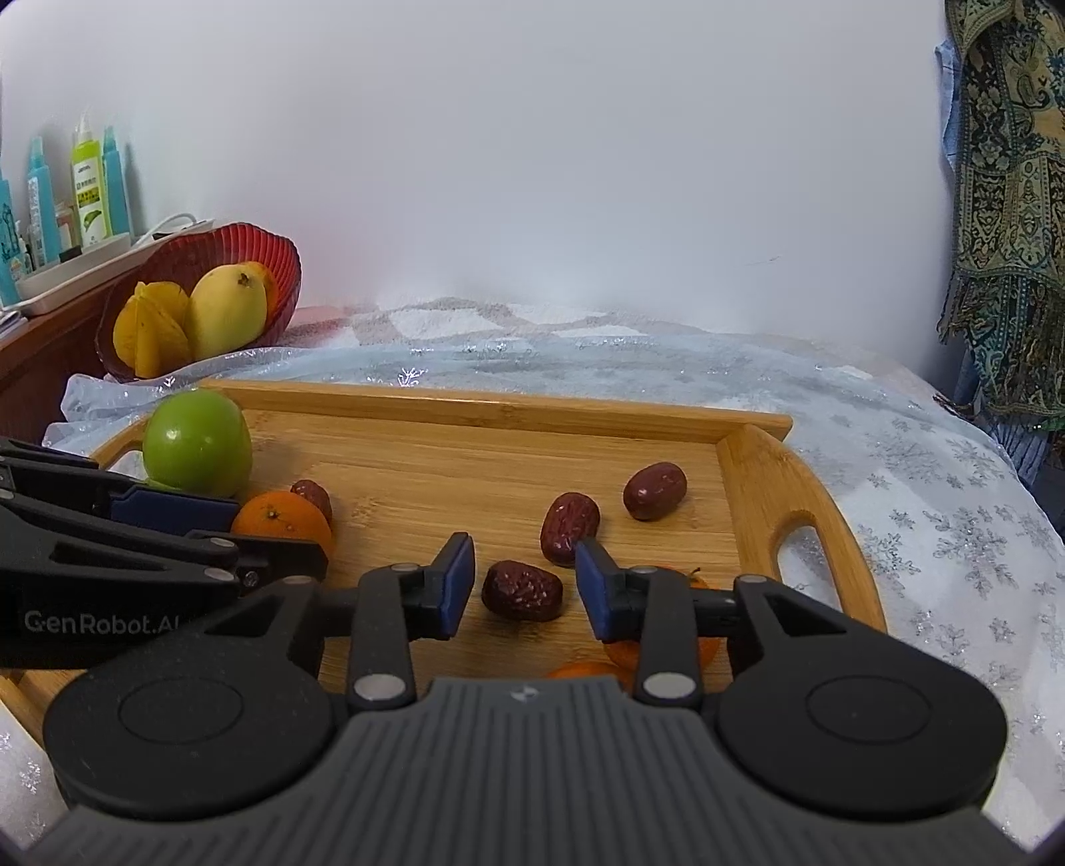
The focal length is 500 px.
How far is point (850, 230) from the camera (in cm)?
43.6
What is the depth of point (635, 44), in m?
0.384
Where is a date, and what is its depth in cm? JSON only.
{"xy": [571, 518], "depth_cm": 19.0}
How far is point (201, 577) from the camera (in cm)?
8.2
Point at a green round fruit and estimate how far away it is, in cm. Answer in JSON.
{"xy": [198, 440], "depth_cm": 19.2}
